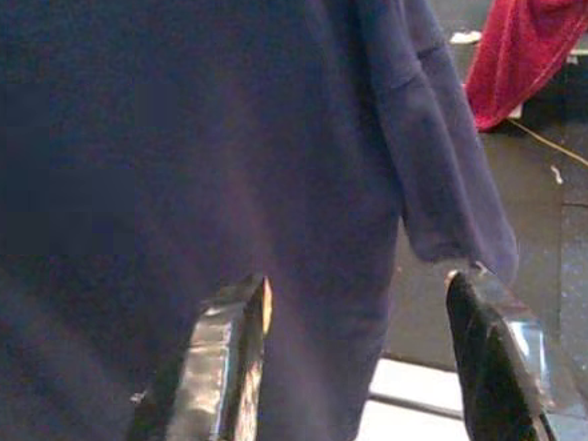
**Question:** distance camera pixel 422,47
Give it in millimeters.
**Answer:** 284 millimeters

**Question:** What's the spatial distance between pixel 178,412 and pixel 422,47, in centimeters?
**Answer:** 25.9 centimeters

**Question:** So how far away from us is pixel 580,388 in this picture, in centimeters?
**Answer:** 6.9 centimeters

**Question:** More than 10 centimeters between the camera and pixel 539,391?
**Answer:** no

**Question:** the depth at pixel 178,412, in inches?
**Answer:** 2.7 inches

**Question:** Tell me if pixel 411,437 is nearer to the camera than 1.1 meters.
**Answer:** yes

